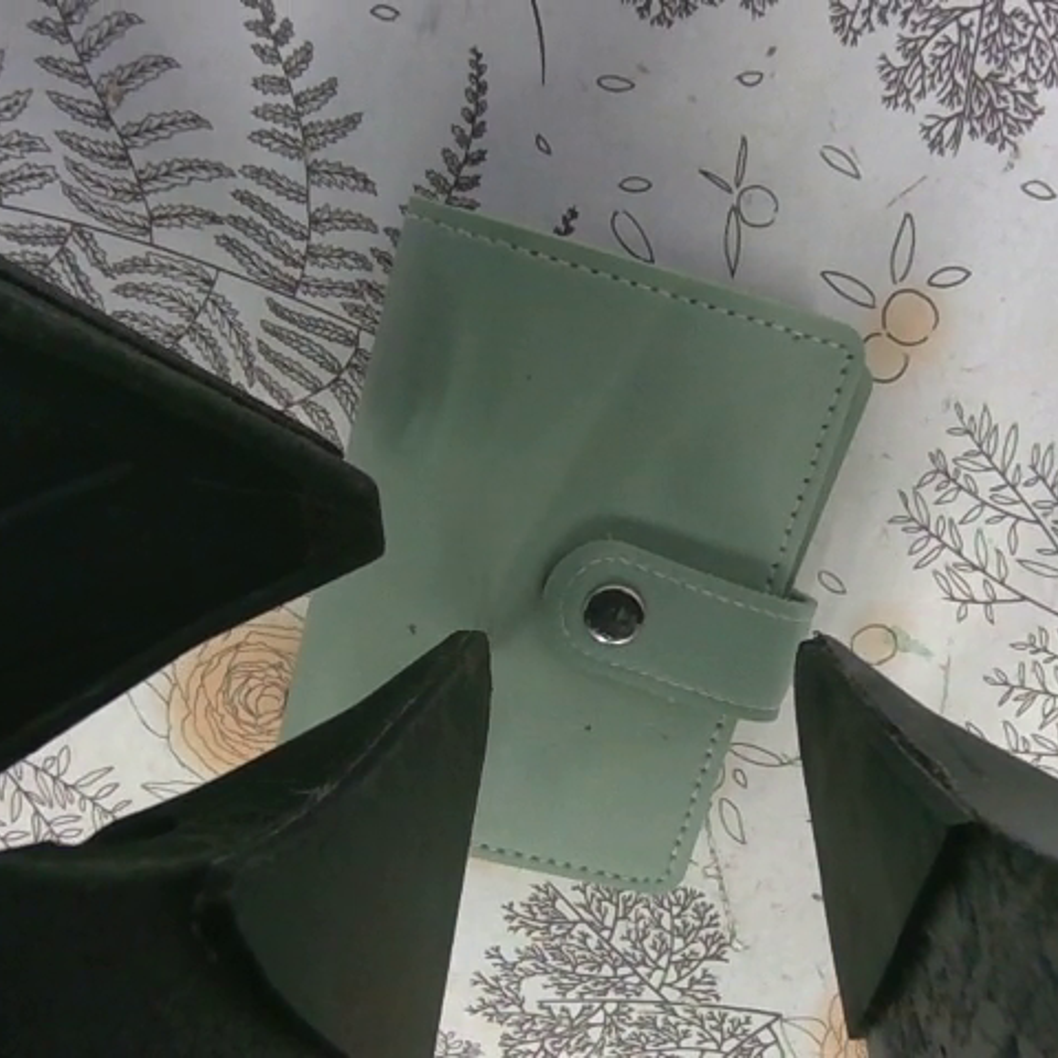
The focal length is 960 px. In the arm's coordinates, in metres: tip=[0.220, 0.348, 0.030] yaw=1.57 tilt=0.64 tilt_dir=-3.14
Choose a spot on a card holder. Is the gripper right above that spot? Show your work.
Card holder: pixel (596, 620)
Spot straight below the gripper: (641, 646)
Gap right in the picture ≈ -0.007 m
Gap up in the picture ≈ 0.005 m
Picture right, in the arm's axes = (cos(yaw), sin(yaw)) = (cos(1.57), sin(1.57)) = (0.001, 1.000)
Picture up, in the arm's axes = (-sin(yaw), cos(yaw)) = (-1.000, 0.001)
Move = gap right × picture right + gap up × picture up = -0.007 × (0.001, 1.000) + 0.005 × (-1.000, 0.001) = (-0.005, -0.007) m
Target = tip + move = (0.220, 0.348) + (-0.005, -0.007) = (0.215, 0.341) m
Distance to move = √((-0.005)² + (-0.007)²) = 0.009 m
Lined up (within 0.02 m)? 0.009 < 0.02, so yes
